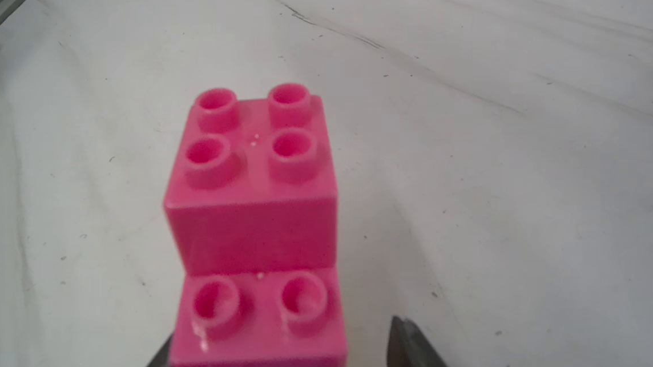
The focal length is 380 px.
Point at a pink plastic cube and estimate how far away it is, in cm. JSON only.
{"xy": [253, 193], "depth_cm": 6.9}
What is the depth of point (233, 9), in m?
0.36
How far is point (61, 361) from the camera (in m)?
0.12
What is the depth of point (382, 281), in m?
0.14
